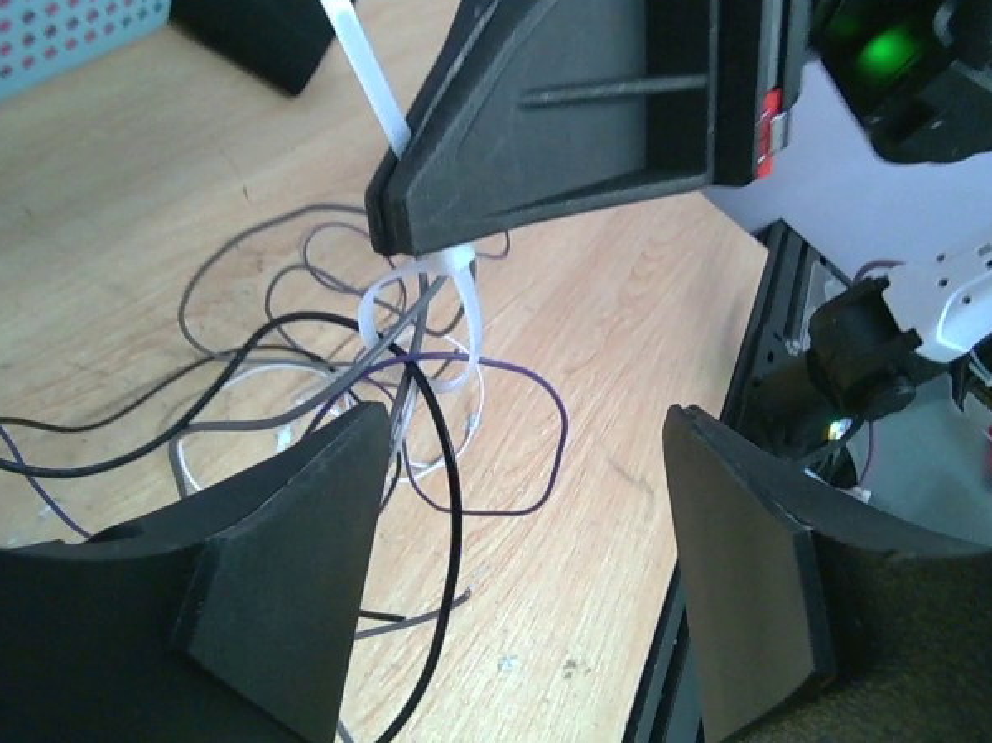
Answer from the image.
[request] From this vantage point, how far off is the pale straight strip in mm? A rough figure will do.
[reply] About 107mm.
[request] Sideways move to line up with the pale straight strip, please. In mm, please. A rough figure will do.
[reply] 23mm to the left.
